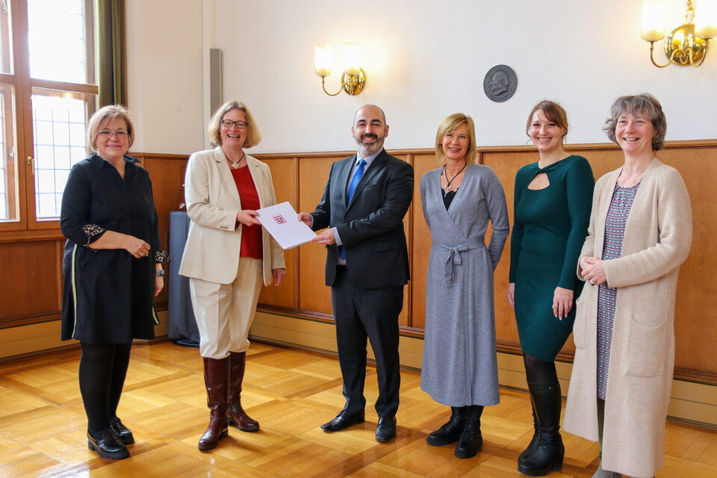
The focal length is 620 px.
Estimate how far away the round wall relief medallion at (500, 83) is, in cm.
420.3
